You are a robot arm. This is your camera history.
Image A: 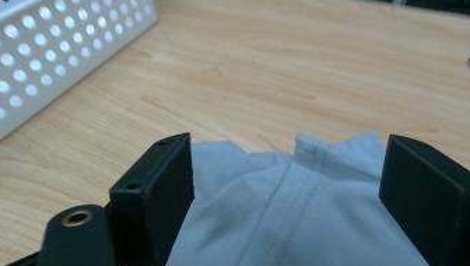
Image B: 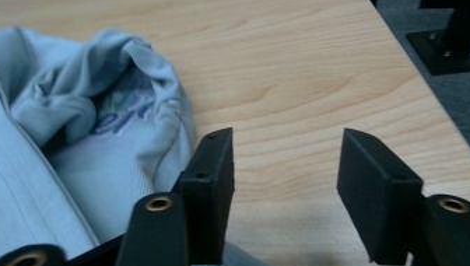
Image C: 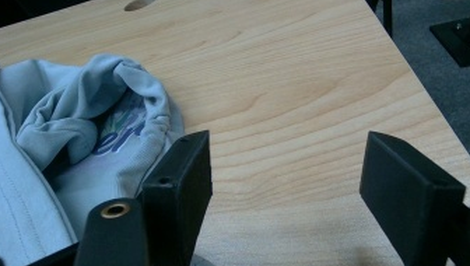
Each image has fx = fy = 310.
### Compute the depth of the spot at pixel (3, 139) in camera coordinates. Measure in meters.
0.184 m

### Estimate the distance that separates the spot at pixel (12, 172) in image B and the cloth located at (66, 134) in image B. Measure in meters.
0.041 m

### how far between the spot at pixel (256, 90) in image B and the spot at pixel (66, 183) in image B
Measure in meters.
0.122 m

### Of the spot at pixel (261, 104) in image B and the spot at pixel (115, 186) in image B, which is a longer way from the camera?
The spot at pixel (261, 104) in image B

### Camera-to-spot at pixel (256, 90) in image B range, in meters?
0.198 m

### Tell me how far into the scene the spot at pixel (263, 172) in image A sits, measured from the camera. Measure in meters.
0.167 m

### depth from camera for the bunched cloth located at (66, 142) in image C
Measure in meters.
0.187 m

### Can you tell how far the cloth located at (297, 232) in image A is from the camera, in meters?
0.137 m

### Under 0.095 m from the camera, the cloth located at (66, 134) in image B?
No

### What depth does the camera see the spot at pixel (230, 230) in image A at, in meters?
0.143 m

